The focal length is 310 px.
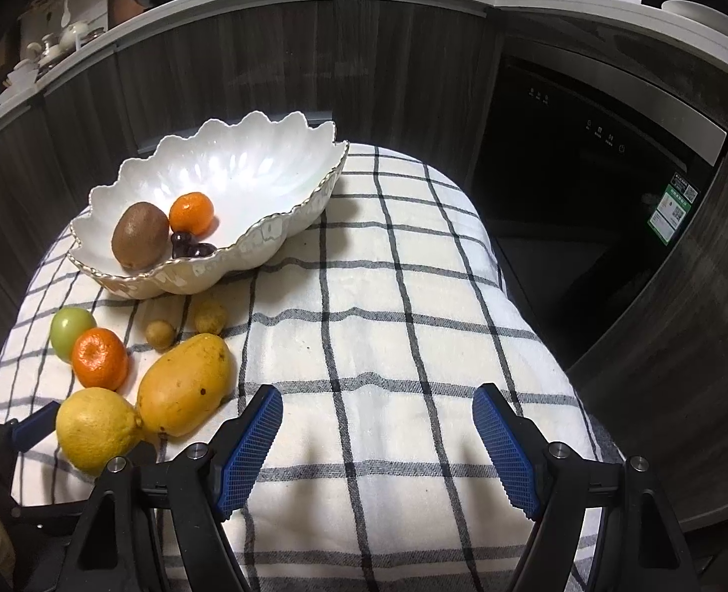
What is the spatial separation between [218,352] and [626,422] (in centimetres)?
52.4

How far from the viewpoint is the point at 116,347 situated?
0.163m

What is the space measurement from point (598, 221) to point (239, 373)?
20.11 inches

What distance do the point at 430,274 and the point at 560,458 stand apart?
0.196m

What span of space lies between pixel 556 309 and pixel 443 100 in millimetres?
581

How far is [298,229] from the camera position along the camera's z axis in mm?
225

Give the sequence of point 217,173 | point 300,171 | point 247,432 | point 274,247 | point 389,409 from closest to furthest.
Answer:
point 247,432 → point 389,409 → point 274,247 → point 300,171 → point 217,173

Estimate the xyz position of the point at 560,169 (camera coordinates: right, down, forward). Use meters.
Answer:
(0.352, -0.234, 0.442)

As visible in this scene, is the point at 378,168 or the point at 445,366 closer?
the point at 445,366

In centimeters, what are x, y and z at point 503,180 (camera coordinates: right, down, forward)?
(33.5, -28.3, 65.5)

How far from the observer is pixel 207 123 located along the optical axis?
0.321 m

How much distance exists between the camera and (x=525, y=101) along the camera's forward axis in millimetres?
491

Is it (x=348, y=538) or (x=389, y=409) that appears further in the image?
(x=389, y=409)

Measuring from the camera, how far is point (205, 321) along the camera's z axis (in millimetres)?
191

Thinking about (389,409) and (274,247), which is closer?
(389,409)

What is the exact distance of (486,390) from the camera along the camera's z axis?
0.101 m

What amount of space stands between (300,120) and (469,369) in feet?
1.041

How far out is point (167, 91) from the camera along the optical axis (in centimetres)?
55.3

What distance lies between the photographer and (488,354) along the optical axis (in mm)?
199

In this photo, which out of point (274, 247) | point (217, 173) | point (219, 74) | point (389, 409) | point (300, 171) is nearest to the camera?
point (389, 409)

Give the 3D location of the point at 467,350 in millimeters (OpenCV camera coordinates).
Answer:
(71, 37, 202)

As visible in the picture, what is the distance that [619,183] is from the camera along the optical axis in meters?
0.304

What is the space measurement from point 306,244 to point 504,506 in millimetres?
250
